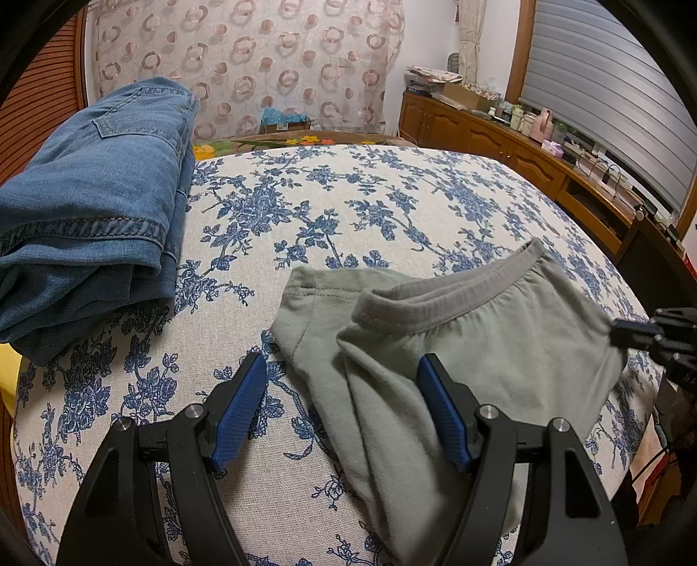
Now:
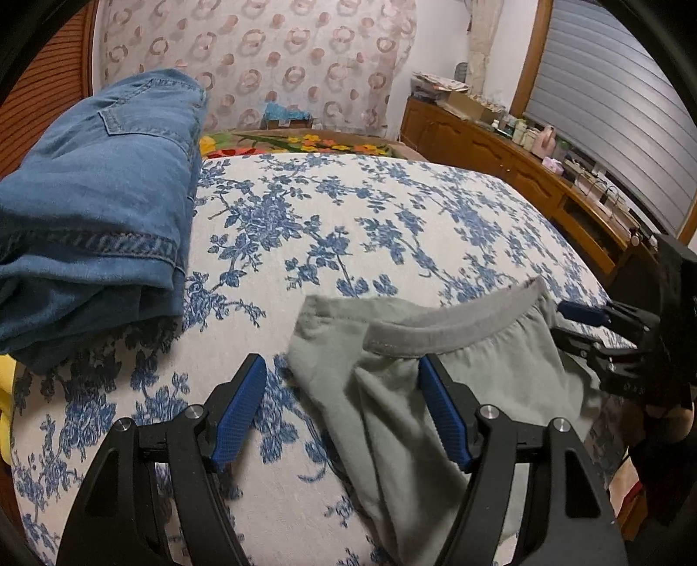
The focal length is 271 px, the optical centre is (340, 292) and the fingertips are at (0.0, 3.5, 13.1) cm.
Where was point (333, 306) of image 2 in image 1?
[319, 278]
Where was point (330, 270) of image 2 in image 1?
[319, 249]
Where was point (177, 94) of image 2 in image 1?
[166, 99]
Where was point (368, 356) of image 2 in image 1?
[356, 328]
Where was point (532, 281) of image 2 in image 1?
[528, 245]
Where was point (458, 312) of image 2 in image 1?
[451, 280]
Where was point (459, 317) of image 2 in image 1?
[452, 285]
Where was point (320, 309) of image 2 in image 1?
[305, 281]
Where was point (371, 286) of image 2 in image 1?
[360, 261]
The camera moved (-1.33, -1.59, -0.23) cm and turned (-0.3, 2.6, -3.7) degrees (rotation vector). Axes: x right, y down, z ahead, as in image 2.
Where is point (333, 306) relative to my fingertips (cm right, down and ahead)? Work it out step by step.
In image 1: (319, 278)
Lens distortion: small
With the camera's turn undone = (319, 278) rotated by (0.3, -2.6, 3.7) degrees = (308, 275)
Disparity in y = 275 − 306 = -31 px
Pixels from centre = 275 − 292 = -17 px
Depth = (focal length × move down − pixels from centre × move ahead) ÷ disparity = (271 × (-1.59) − (-17) × (-0.23)) ÷ (-31) = (-430.89 − 3.91) ÷ (-31) = -434.8 ÷ (-31) = 14.0 cm
Right of the camera = (x − centre x) × depth ÷ focal length = (333 − 340) × 14.0 ÷ 271 = -0.4 cm
Down from the camera = (y − centre y) × depth ÷ focal length = (306 − 292) × 14.0 ÷ 271 = 0.7 cm
From the fingertips = (right, down, depth) − fingertips = (-0.4, 0.7, 14.0) − (0.0, 3.5, 13.1) = (-0.4, -2.8, 0.9) cm
Between the fingers? no
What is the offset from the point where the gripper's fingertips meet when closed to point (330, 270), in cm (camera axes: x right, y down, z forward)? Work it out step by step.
In image 1: (319, 249)
Lens distortion: small
With the camera's turn undone = (319, 249) rotated by (0.3, -2.6, 3.7) degrees = (309, 246)
Disparity in y = 246 − 270 = -24 px
Pixels from centre = 246 − 292 = -46 px
Depth = (focal length × move down − pixels from centre × move ahead) ÷ disparity = (271 × (-1.59) − (-46) × (-0.23)) ÷ (-24) = (-430.89 − 10.58) ÷ (-24) = -441.47 ÷ (-24) = 18.4 cm
Right of the camera = (x − centre x) × depth ÷ focal length = (330 − 340) × 18.4 ÷ 271 = -0.7 cm
Down from the camera = (y − centre y) × depth ÷ focal length = (270 − 292) × 18.4 ÷ 271 = -1.5 cm
From the fingertips = (right, down, depth) − fingertips = (-0.7, -1.5, 18.4) − (0.0, 3.5, 13.1) = (-0.7, -5.0, 5.3) cm
Between the fingers? no
